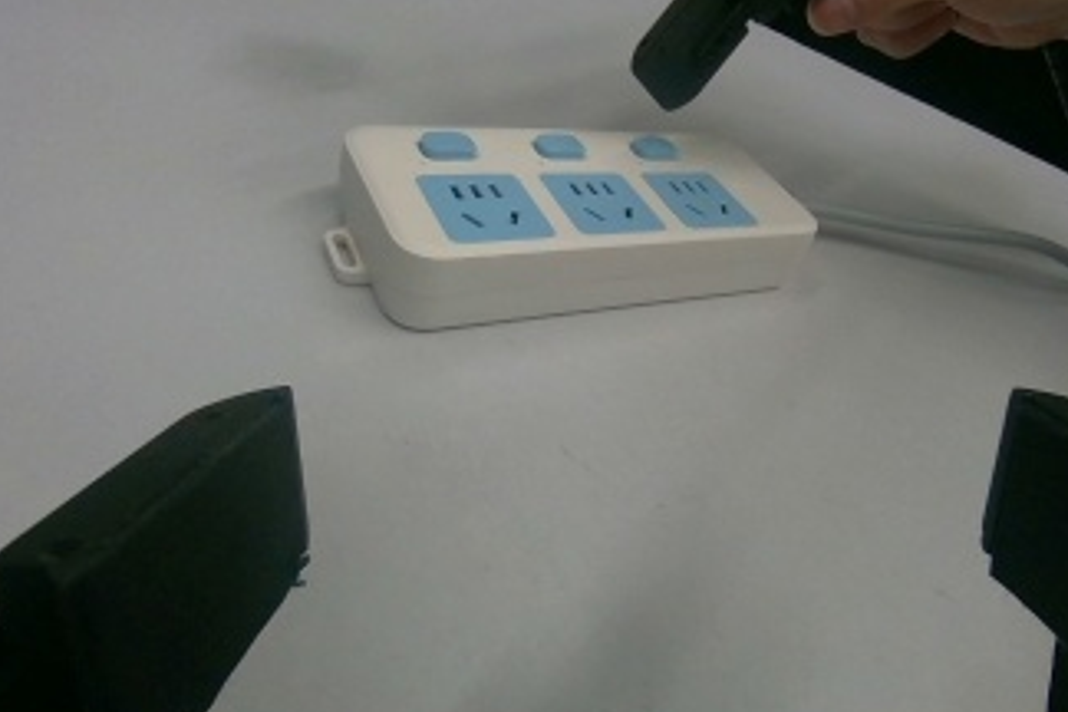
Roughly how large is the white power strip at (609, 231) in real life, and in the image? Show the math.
True span ≈ 16.5 cm
Edge pixels: (347, 226), (812, 236)
Span in the image = sqrt((812 - 347)^2 + (236 - 226)^2) = 465 px
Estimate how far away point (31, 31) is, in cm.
27.3
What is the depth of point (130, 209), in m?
0.217
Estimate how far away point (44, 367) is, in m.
0.169
